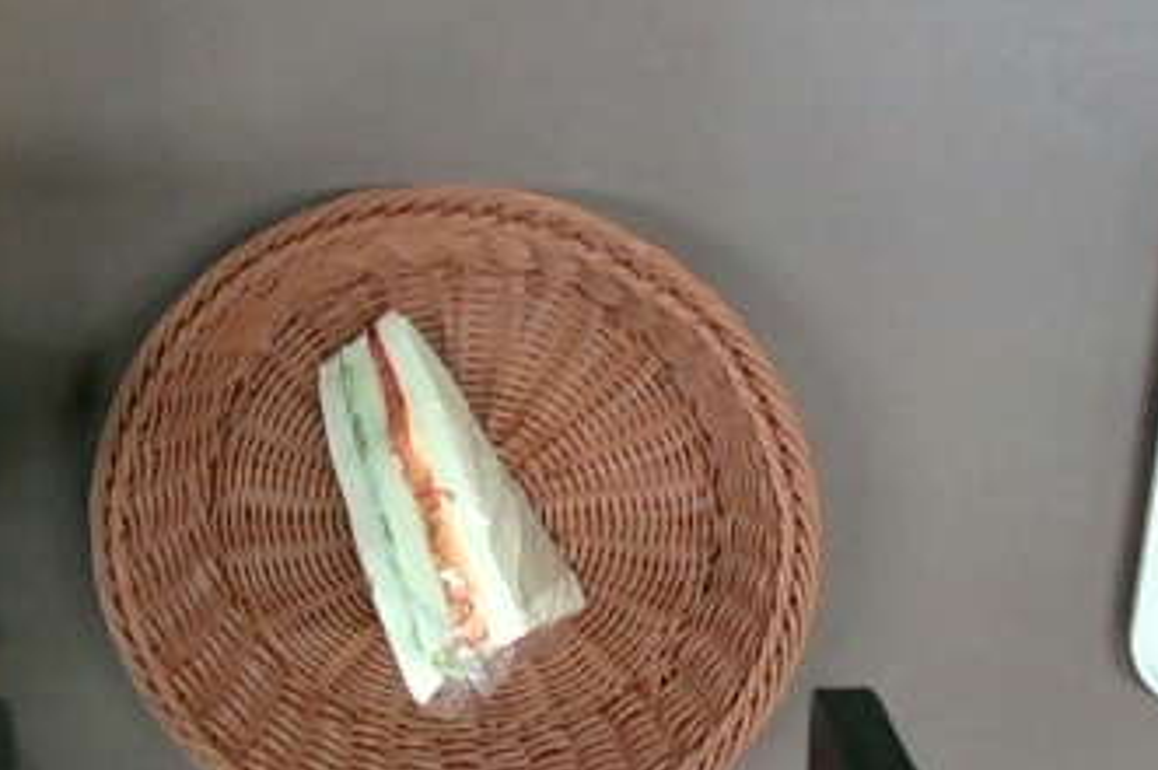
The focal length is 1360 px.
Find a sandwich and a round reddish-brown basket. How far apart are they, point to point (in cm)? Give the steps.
Sandwich: pixel (439, 516), depth: about 49.7 cm
Round reddish-brown basket: pixel (690, 701), depth: about 57.6 cm
Gap in the image plane: about 13.6 cm
Depth gap = 57.6 - 49.7 = 7.9 cm
Straight-line distance = sqrt(gap in the image plane^2 + depth gap^2) = sqrt(13.6^2 + 7.9^2) = 15.7 cm
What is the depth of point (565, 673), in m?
0.60
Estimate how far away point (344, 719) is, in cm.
59.8
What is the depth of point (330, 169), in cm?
57.2
